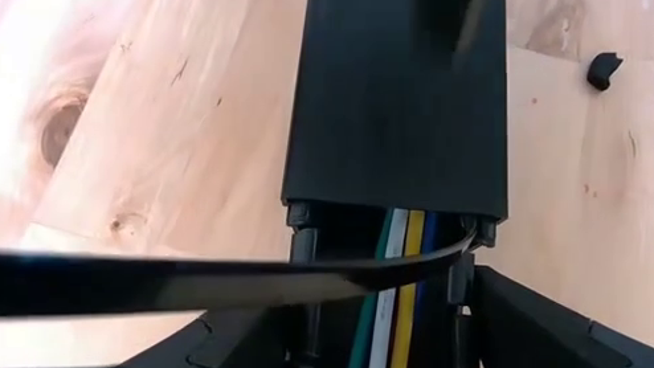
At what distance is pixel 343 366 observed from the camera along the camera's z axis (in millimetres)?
91

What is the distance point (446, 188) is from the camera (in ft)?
0.314

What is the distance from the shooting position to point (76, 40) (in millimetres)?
170

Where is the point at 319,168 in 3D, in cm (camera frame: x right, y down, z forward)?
(-0.2, -0.3, 9.7)

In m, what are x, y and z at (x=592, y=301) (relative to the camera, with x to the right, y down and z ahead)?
(0.087, 0.038, 0.133)

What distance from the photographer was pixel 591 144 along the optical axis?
15.0 cm

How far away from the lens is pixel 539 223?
142 mm

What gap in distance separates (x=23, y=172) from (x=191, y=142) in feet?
0.193

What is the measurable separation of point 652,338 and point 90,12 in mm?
232

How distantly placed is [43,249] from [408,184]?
12.5 cm

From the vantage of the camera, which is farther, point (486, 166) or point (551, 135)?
point (551, 135)

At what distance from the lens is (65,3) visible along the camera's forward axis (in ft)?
0.575

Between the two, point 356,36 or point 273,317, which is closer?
point 273,317

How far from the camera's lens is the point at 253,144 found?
0.506 feet

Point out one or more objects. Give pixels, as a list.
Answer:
- cables (384, 324)
- black zip tie (187, 282)

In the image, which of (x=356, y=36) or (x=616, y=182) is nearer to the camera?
(x=356, y=36)

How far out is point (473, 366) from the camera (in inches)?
3.61

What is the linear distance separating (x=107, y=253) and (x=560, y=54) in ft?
0.583
